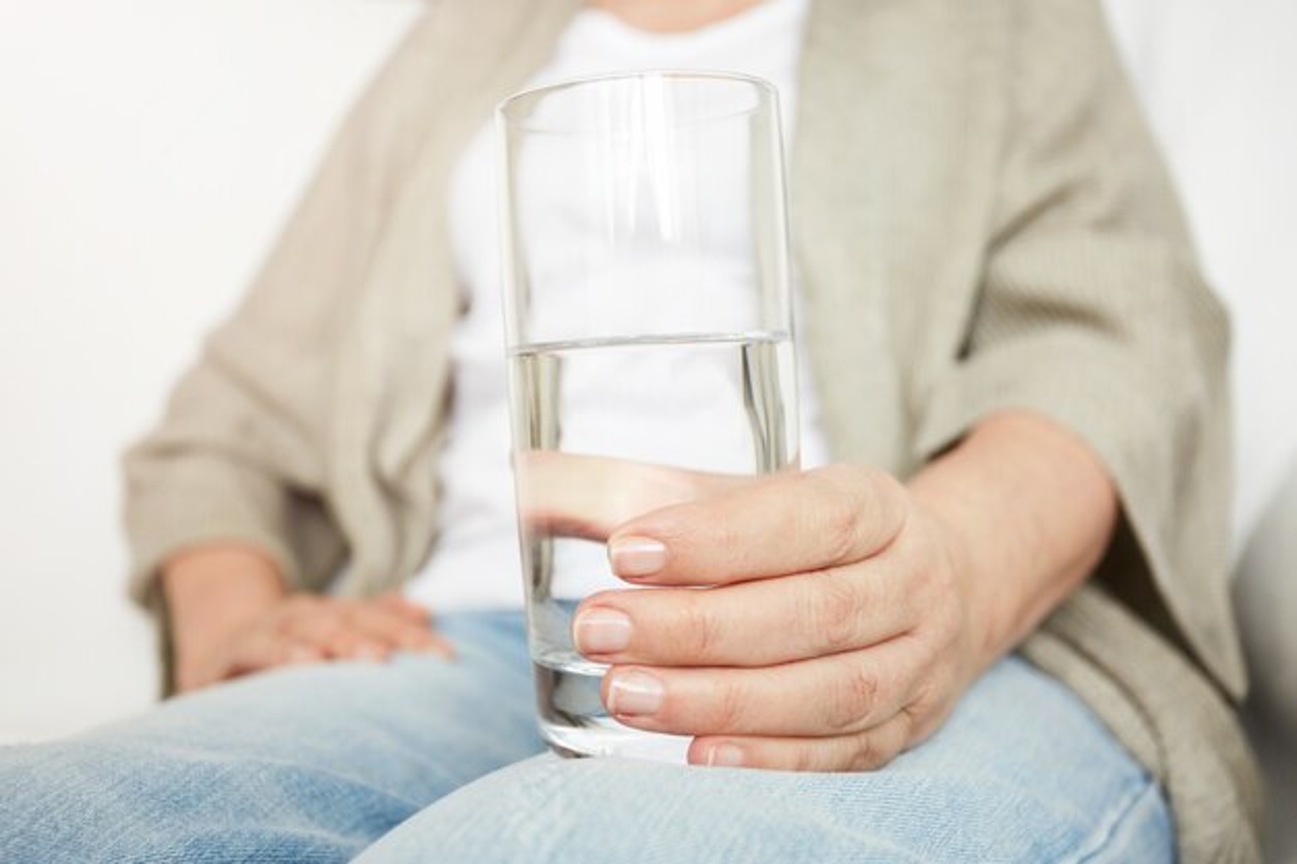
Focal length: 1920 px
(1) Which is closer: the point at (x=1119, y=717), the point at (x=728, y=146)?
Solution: point at (x=728, y=146)
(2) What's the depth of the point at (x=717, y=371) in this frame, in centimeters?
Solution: 41.8
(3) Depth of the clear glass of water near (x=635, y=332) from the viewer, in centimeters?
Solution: 42.3
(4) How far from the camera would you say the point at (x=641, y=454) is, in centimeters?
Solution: 40.8
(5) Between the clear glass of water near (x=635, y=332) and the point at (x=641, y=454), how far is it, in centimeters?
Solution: 3.1
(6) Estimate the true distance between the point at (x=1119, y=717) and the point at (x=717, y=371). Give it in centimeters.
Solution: 20.5
